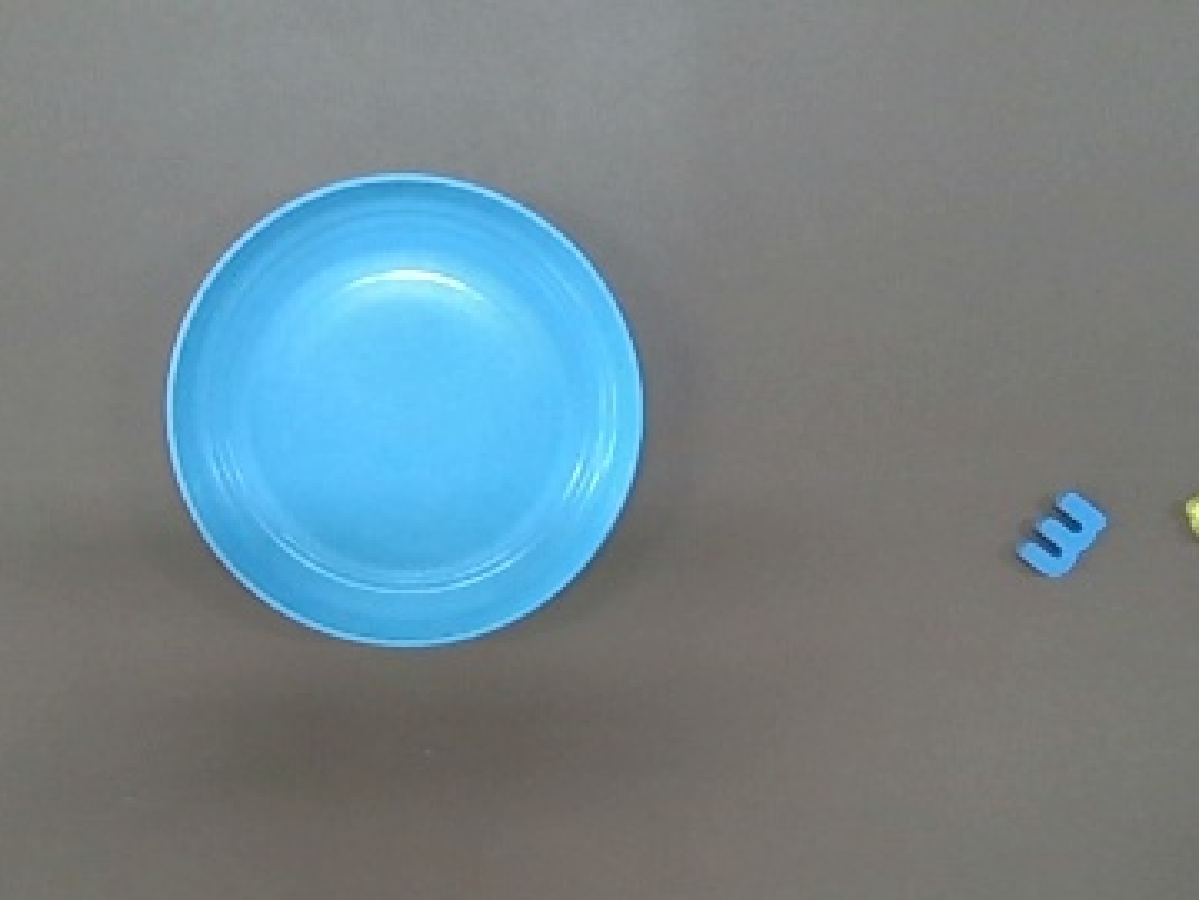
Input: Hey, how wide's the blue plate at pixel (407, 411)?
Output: about 19.7 cm
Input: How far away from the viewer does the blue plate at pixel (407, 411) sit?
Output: about 55.4 cm
